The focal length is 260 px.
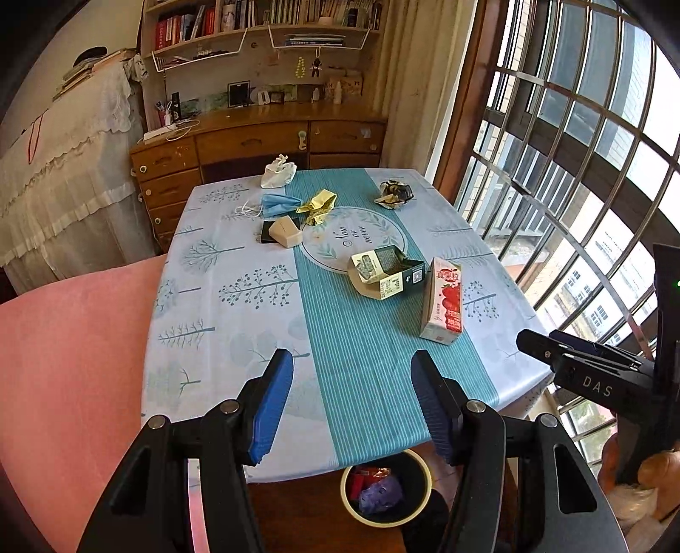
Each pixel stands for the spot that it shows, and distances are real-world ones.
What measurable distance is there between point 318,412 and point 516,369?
0.30 meters

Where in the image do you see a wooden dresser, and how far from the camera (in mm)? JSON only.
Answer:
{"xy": [255, 145], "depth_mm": 931}

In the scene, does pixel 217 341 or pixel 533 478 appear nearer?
pixel 533 478

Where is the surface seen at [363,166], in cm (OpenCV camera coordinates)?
(5.4, -59.5, 114.6)

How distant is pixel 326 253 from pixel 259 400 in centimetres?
38.3

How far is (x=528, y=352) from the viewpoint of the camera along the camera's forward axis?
0.17 meters

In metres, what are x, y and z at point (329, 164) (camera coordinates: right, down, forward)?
(-0.102, -0.585, 1.096)

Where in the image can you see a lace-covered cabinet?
(63,170)

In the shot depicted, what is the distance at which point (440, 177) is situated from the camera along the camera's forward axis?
963 millimetres

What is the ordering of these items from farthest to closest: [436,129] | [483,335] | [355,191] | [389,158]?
[389,158], [436,129], [355,191], [483,335]

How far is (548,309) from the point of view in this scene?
0.66 m

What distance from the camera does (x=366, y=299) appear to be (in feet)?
1.29

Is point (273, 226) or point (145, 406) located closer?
point (145, 406)

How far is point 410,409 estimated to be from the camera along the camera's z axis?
290mm

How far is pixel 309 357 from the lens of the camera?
0.32 m

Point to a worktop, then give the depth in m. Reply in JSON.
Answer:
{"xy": [255, 323], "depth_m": 0.343}

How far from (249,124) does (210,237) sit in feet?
2.36

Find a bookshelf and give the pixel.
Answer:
[264,26]

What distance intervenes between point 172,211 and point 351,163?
2.981ft

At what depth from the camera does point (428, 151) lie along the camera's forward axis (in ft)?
2.60

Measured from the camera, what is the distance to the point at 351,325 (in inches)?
14.14
